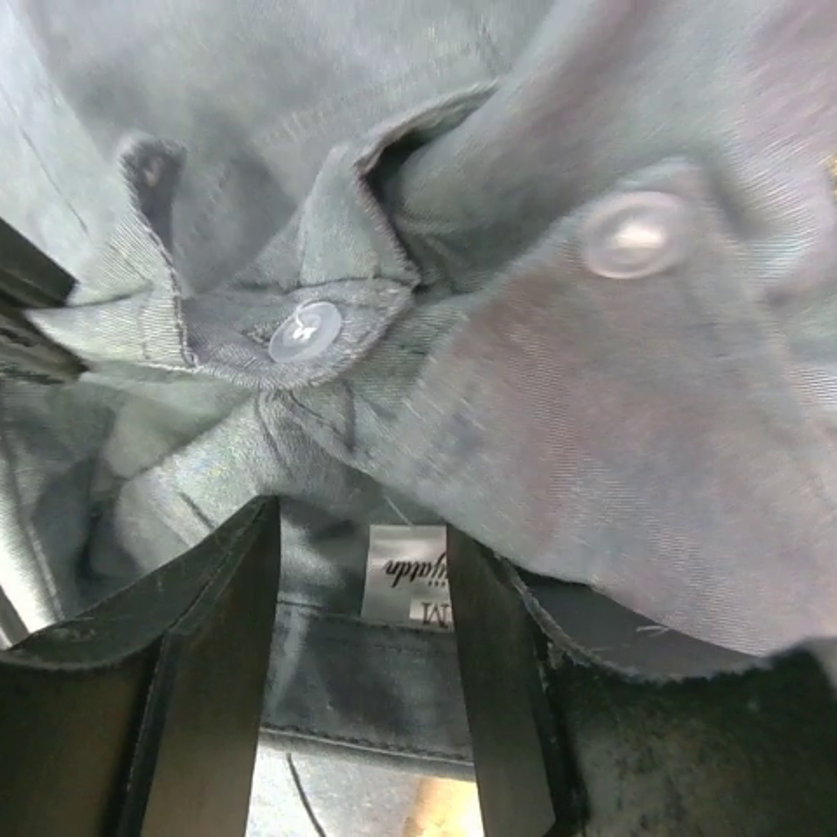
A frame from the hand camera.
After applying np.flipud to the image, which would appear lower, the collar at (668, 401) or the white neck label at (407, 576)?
the collar
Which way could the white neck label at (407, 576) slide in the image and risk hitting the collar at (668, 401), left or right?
right
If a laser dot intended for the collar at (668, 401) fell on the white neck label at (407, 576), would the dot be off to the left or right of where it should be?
left
